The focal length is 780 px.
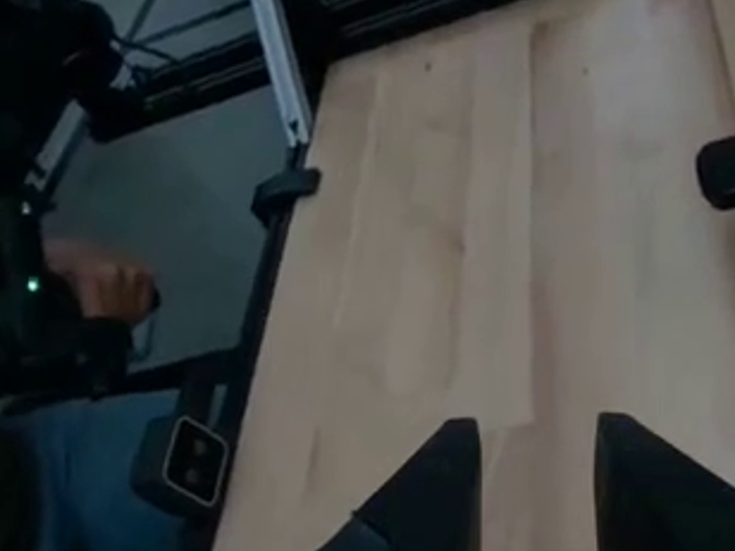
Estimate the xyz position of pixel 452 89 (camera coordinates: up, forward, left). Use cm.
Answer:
(14.7, 62.0, -6.9)

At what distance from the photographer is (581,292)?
0.438 meters

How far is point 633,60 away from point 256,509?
0.393 meters

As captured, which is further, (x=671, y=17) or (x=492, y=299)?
(x=671, y=17)

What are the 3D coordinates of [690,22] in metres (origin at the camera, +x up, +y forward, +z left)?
(0.180, 0.535, -0.230)

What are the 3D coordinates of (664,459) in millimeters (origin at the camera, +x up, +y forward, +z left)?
(-21, 83, -33)

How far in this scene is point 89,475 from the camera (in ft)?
2.599

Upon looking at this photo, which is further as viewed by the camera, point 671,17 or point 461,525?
point 671,17

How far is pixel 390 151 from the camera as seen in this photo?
1.989ft

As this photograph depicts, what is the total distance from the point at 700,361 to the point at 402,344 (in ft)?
0.588

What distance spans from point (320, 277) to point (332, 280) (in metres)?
0.011

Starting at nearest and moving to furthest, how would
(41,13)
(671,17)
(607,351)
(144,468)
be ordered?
(607,351) < (144,468) < (671,17) < (41,13)

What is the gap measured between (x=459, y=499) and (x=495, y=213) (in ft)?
1.461

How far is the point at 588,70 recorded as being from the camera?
0.556 metres

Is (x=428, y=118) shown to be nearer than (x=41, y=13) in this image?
Yes

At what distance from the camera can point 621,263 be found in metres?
0.436

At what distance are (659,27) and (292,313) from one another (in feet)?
1.093

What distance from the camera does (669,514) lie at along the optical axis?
69 millimetres

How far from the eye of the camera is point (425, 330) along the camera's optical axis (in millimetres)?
476

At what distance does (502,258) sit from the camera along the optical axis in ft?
1.585

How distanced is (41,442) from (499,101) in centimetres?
58.6

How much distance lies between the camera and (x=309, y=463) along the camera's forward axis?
457 mm

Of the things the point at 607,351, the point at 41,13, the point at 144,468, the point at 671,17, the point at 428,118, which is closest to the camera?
the point at 607,351
